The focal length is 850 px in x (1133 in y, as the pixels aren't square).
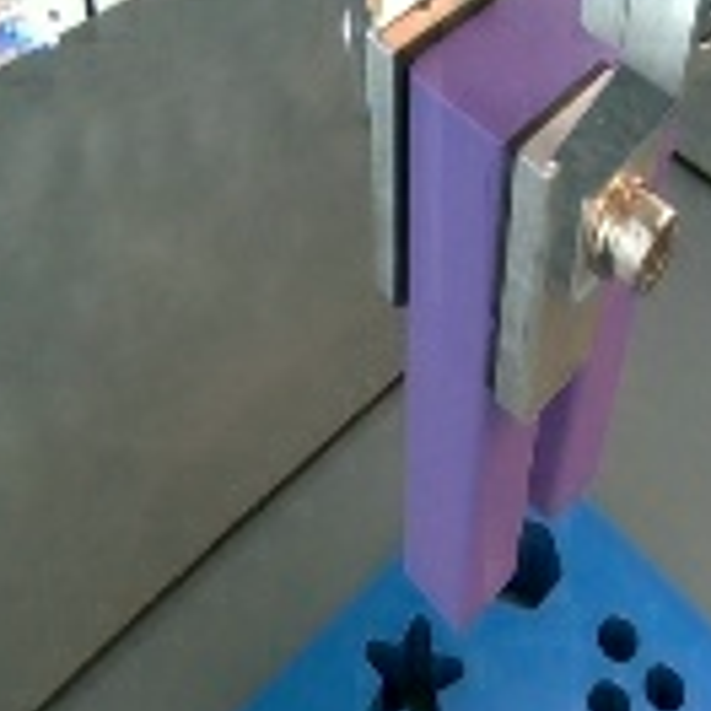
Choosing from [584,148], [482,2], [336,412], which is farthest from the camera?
[336,412]

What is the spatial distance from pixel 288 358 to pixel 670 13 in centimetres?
39.5

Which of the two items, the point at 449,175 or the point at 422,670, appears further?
the point at 422,670

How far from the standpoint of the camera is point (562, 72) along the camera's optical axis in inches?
5.01

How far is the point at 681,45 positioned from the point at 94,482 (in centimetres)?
37.3

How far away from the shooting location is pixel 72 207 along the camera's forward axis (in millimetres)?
414

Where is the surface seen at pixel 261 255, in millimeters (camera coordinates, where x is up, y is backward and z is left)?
(40, -472, 50)

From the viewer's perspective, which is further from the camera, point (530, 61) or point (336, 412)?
point (336, 412)

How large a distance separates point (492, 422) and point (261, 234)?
0.33 m

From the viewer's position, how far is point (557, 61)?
0.13 m

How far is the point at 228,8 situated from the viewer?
0.46m

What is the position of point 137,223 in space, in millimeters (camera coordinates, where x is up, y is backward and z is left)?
(48, -433, 106)

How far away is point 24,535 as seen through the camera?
40.5 centimetres

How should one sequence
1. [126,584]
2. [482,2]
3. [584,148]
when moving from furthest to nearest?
[126,584] > [482,2] > [584,148]

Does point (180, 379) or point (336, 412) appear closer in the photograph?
point (180, 379)

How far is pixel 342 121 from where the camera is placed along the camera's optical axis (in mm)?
495

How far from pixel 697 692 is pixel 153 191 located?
12.38 inches

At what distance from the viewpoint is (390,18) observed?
0.432 feet

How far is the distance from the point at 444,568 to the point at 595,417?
0.140ft

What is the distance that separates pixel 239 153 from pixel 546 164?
36.5cm

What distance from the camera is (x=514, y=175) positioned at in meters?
0.12

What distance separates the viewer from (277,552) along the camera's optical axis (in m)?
0.46

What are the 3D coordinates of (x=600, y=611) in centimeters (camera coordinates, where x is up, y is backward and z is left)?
(-8.8, -37.4, -11.3)
